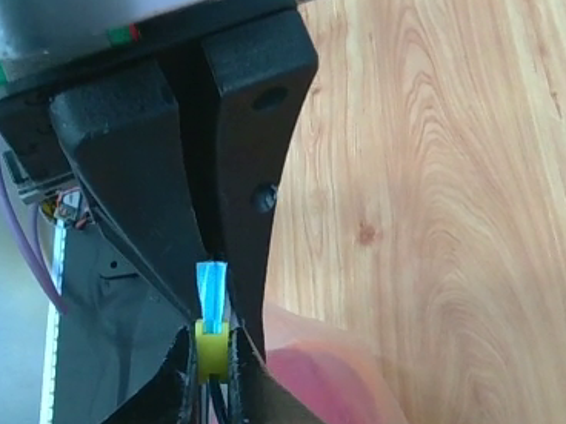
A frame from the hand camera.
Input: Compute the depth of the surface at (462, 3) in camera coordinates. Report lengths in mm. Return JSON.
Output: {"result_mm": 484}
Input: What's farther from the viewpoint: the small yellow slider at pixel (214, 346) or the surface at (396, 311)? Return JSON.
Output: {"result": "surface at (396, 311)"}
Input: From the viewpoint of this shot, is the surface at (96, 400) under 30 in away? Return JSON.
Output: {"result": true}
